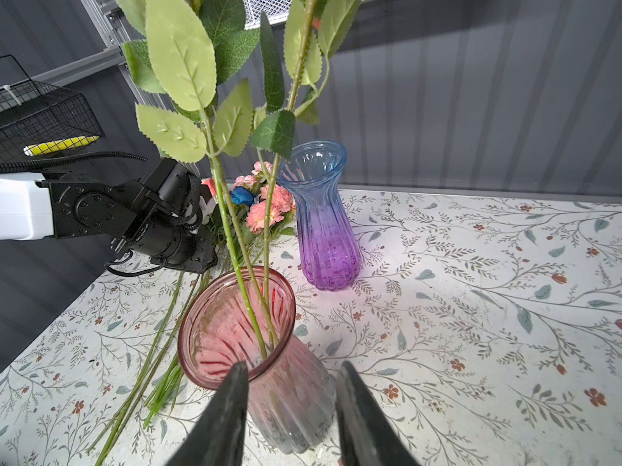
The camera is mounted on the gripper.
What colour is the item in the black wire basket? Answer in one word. Yellow
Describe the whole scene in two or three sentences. Two glass vases stand on a table with a floral-patterned cover, one holding leafy green stems and the other empty. More artificial-looking flowers lie on the table beside a black and white robot arm. A grey panelled wall is behind the table, and the dark tips of a gripper show at the bottom edge.
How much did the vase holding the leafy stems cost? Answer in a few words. The photo can't show that.
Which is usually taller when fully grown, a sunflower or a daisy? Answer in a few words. A sunflower is usually taller.
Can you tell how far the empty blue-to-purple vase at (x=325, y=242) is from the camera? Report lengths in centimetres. 38.8
